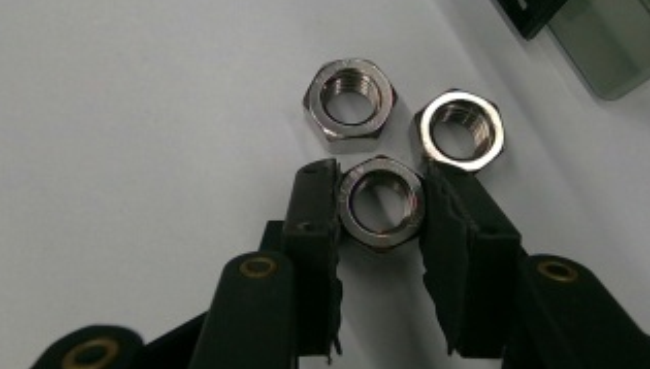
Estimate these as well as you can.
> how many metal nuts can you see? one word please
three
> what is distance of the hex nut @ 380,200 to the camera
approx. 98 mm
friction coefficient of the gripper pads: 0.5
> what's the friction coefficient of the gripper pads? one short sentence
the gripper pads have a friction coefficient of 0.5.
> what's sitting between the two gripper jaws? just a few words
a metal hex nut
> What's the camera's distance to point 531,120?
approx. 116 mm
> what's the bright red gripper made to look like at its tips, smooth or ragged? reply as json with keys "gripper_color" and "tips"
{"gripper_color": "black, not red", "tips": "ragged"}
